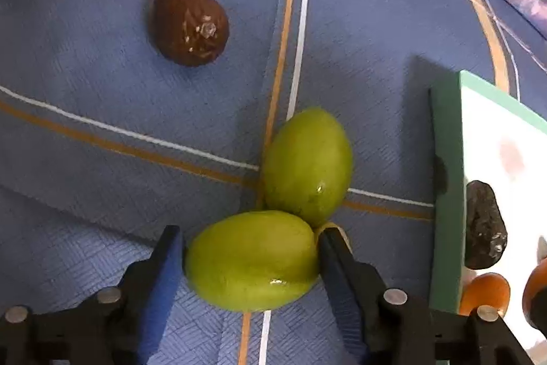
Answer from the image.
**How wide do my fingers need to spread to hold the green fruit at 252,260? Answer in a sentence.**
Side to side, the width of the green fruit at 252,260 is about 1.9 inches.

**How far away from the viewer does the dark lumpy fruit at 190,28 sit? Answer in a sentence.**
From where the picture was taken, the dark lumpy fruit at 190,28 is about 5.1 inches away.

